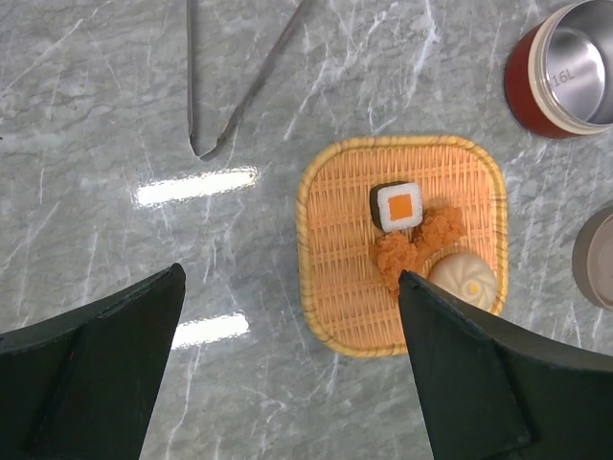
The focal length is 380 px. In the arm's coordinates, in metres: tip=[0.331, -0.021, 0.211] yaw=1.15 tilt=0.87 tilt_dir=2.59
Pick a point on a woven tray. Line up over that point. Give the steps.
Woven tray: at (316, 192)
Spot straight below the gripper: (268, 247)
Gap right in the picture ~ 0.041 m
Gap up in the picture ~ 0.050 m
Picture right, in the arm's axes = (cos(yaw), sin(yaw)) = (cos(1.15), sin(1.15)) = (0.408, 0.913)
Picture up, in the arm's axes = (-sin(yaw), cos(yaw)) = (-0.913, 0.408)
Move = gap right * picture right + gap up * picture up = 0.041 * (0.408, 0.913) + 0.050 * (-0.913, 0.408) = (-0.029, 0.058) m
Goal = tip + move = (0.331, -0.021) + (-0.029, 0.058) = (0.302, 0.037) m
Length of the move = sqrt((-0.029)**2 + 0.058**2) = 0.065 m
Lined up before the move (within 0.02 m)? 0.065 >= 0.02, so no
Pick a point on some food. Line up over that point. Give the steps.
Food: at (421, 240)
Spot straight below the gripper: (268, 247)
Gap right in the picture ~ 0.136 m
Gap up in the picture ~ 0.008 m
Picture right, in the arm's axes = (cos(yaw), sin(yaw)) = (cos(1.15), sin(1.15)) = (0.408, 0.913)
Picture up, in the arm's axes = (-sin(yaw), cos(yaw)) = (-0.913, 0.408)
Move = gap right * picture right + gap up * picture up = 0.136 * (0.408, 0.913) + 0.008 * (-0.913, 0.408) = (0.048, 0.127) m
Goal = tip + move = (0.331, -0.021) + (0.048, 0.127) = (0.379, 0.106) m
Length of the move = sqrt(0.048**2 + 0.127**2) = 0.136 m
Lined up before the move (within 0.02 m)? 0.136 >= 0.02, so no
